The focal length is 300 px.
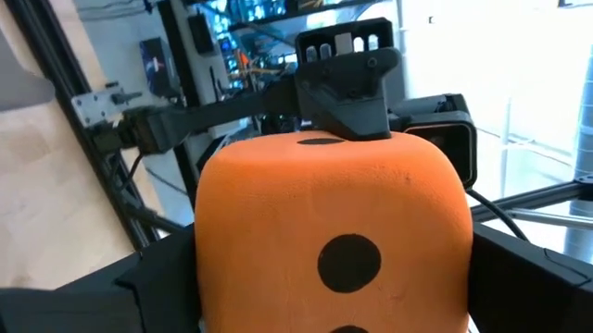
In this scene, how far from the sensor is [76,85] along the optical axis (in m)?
0.52

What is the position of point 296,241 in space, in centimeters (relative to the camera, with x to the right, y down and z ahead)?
(-0.1, 1.8, 7.5)

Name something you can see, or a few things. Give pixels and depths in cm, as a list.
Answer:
- die (334,231): 7.6 cm

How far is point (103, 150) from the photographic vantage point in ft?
1.76

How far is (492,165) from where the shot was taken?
2.94 metres

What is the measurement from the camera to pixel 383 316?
8.0cm

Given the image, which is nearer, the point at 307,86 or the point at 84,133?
the point at 307,86

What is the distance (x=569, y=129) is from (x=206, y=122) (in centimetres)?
258.1

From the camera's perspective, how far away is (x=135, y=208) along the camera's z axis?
1.950ft

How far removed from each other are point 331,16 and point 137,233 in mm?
753

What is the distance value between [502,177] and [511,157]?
244 mm

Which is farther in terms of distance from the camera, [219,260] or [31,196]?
[31,196]

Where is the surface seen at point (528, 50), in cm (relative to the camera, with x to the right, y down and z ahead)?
(174.5, -90.8, 225.7)

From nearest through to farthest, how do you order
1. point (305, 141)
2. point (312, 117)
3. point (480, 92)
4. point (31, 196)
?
point (305, 141) < point (312, 117) < point (31, 196) < point (480, 92)

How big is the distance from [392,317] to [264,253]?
0.04 meters

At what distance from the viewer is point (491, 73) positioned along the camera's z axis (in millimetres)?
2685

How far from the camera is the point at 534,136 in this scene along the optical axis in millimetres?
2393

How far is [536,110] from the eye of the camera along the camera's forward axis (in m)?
2.32
